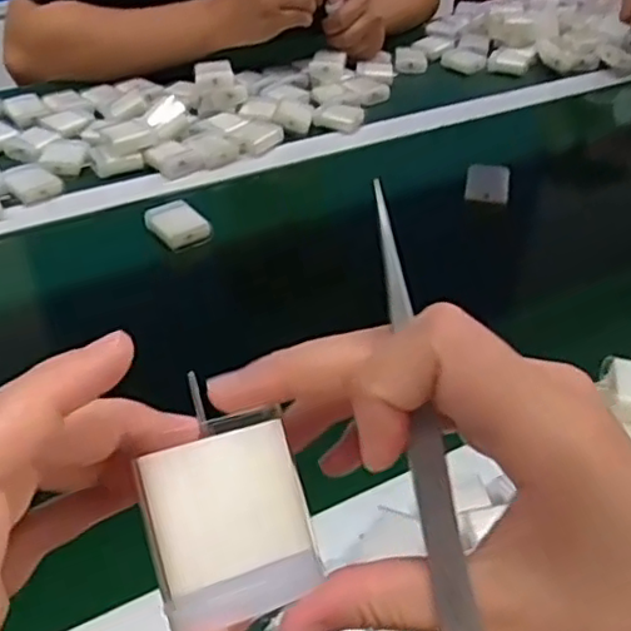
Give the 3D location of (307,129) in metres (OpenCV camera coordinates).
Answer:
(-0.009, -0.207, 0.835)

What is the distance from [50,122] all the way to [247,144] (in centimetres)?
21.8

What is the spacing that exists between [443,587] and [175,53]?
91.0 cm

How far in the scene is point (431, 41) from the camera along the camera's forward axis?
1.059 m

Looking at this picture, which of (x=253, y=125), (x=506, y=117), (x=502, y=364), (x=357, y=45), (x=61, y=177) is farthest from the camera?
(x=506, y=117)

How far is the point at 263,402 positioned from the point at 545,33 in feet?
3.201

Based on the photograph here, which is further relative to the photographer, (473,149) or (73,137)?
(473,149)

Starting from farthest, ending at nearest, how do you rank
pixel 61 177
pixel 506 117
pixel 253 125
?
pixel 506 117 > pixel 253 125 > pixel 61 177

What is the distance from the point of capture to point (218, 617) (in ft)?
0.600

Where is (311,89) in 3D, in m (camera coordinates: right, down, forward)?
(-0.006, -0.276, 0.920)

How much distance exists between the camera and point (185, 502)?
7.28 inches

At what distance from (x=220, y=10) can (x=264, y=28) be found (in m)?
0.060

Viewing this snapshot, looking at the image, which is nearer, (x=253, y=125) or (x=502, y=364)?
(x=502, y=364)

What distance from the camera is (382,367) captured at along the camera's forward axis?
0.172 meters

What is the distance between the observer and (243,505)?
191mm

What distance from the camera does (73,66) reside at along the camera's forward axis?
961 millimetres

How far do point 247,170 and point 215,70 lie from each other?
0.443 feet

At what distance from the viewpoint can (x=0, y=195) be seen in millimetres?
704

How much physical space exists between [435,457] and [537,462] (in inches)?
0.98

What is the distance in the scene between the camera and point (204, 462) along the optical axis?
18.9cm

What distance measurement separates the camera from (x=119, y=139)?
76.4 centimetres

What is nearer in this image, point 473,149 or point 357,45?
point 357,45

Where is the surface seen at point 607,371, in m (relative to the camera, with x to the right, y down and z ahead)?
(0.186, 0.036, 0.472)
